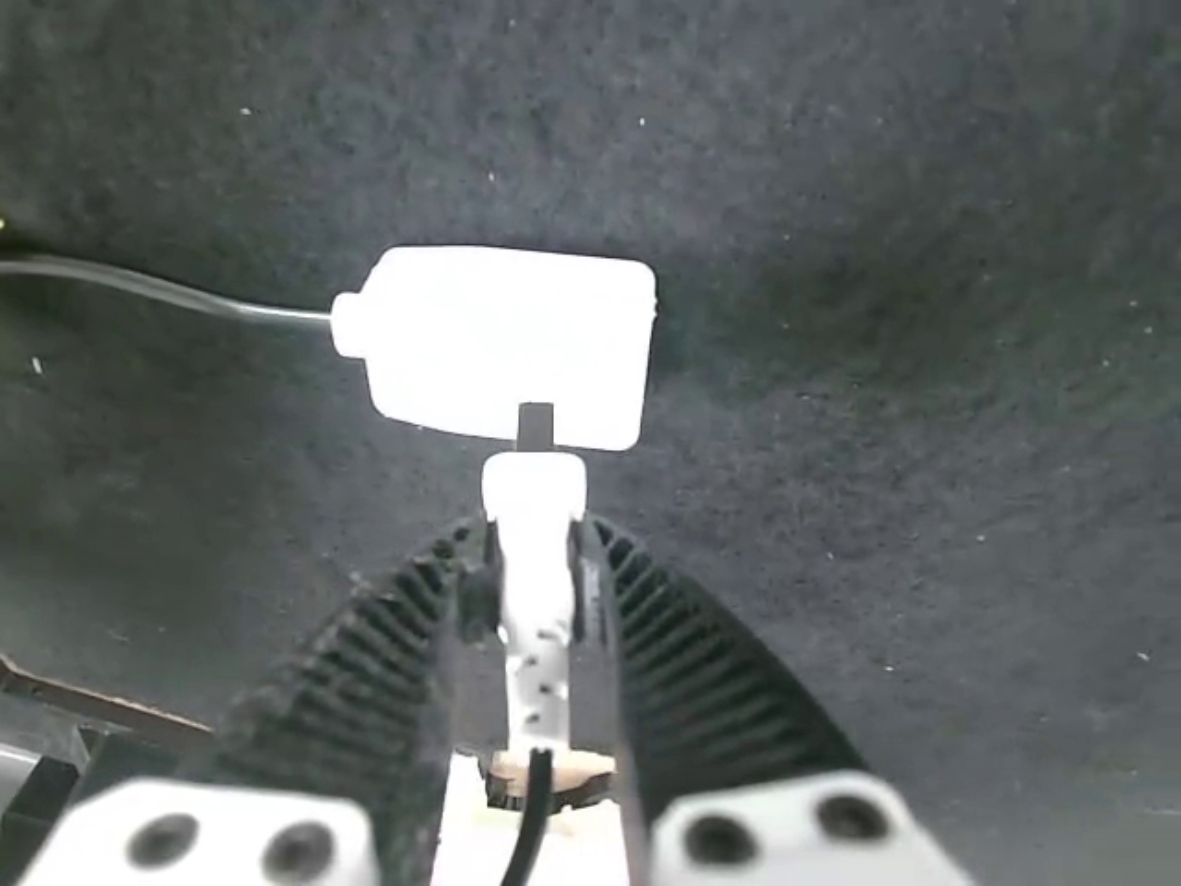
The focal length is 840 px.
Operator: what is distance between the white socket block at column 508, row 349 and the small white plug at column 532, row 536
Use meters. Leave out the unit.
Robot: 0.032
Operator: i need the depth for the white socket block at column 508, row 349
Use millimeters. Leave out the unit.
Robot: 139
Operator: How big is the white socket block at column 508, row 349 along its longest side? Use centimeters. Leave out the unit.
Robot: 5.5
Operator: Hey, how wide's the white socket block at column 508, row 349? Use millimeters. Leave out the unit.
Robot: 33
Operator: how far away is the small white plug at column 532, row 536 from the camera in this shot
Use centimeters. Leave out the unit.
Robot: 12.9
